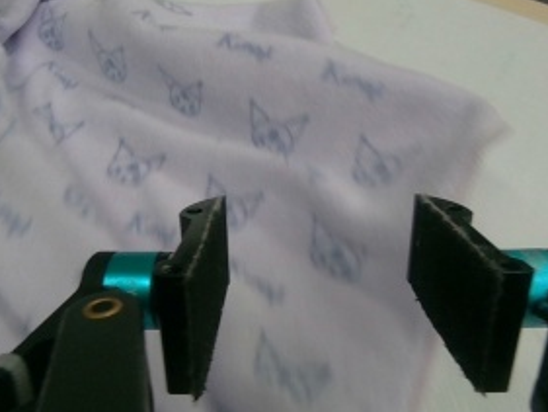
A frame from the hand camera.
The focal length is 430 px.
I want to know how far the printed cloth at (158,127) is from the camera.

Seen from the camera, the printed cloth at (158,127) lies at a depth of 21.0 cm.

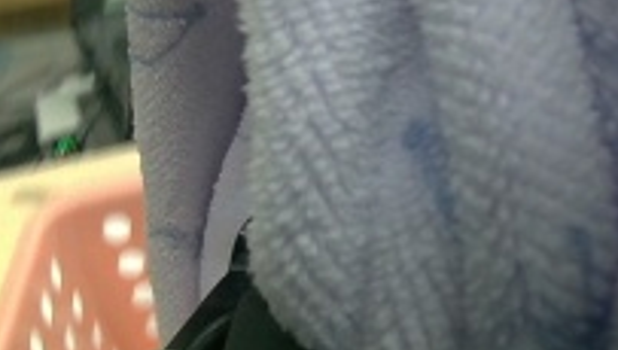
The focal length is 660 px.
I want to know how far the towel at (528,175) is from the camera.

Seen from the camera, the towel at (528,175) lies at a depth of 5.9 cm.

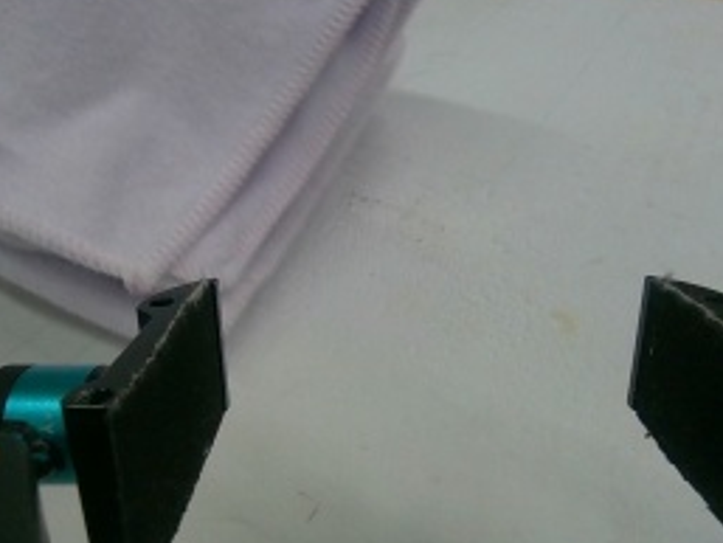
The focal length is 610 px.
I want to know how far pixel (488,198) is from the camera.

Seen from the camera, pixel (488,198) lies at a depth of 24.2 cm.

